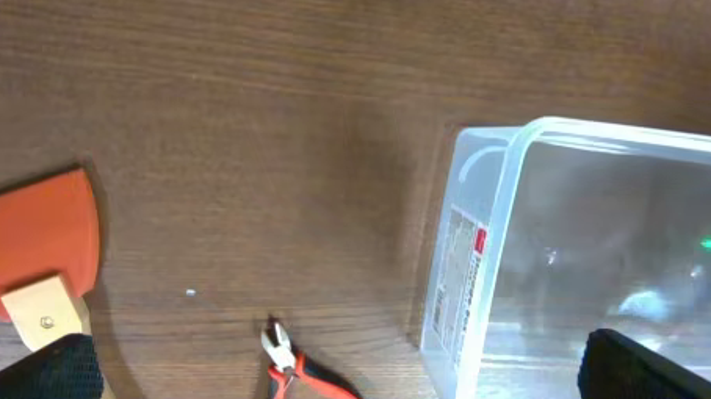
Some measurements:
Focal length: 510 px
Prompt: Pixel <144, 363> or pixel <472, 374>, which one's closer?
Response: pixel <472, 374>

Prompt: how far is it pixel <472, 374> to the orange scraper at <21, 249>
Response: 10.3 inches

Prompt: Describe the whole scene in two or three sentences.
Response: A brown wood-grain surface is seen from above, with a clear plastic container on the right and a small pair of red-handled pliers near the bottom. At the left edge is an orange-red item with a pale, wood-like piece attached. Two dark gripper fingers show at the bottom corners.

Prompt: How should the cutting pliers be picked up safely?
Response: Grip them by their coated handles and keep clear of the sharp metal jaws.

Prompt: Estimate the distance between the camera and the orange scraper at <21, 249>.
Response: 11.3 inches

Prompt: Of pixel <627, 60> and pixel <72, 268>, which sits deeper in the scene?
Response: pixel <627, 60>

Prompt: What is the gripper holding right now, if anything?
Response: Nothing that can be seen

